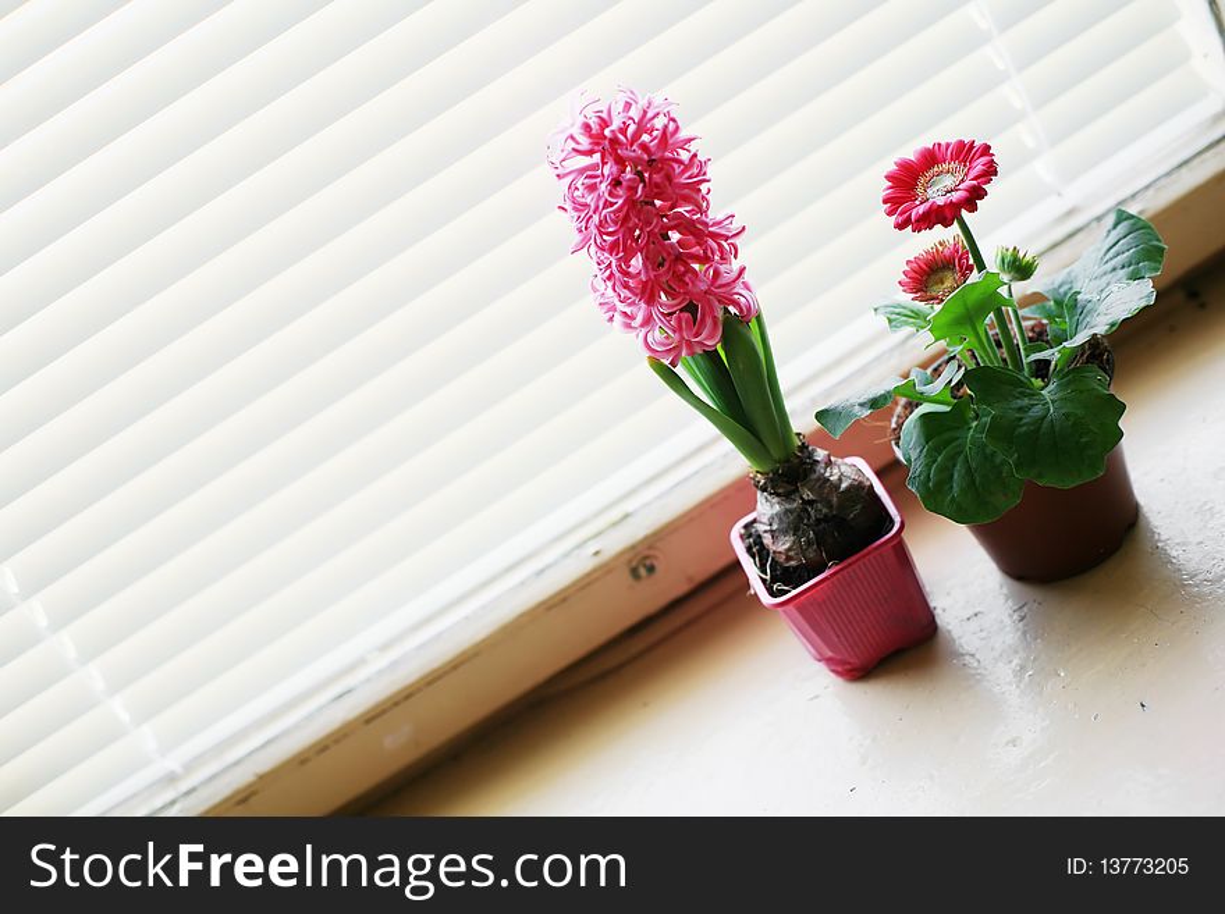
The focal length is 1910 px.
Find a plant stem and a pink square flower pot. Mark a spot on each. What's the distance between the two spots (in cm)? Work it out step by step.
Plant stem: at (998, 312), depth ≈ 91.2 cm
Pink square flower pot: at (854, 600), depth ≈ 96.9 cm
Difference in the image plane ≈ 15.5 cm
Depth difference = 96.9 − 91.2 = 5.7 cm
Total distance = √(difference in the image plane² + depth difference²) = √(15.5² + 5.7²) = 16.5 cm
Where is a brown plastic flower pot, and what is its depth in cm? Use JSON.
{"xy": [1062, 526], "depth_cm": 95.4}
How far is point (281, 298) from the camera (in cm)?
100.3
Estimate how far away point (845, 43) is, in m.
1.024
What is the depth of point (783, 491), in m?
0.957
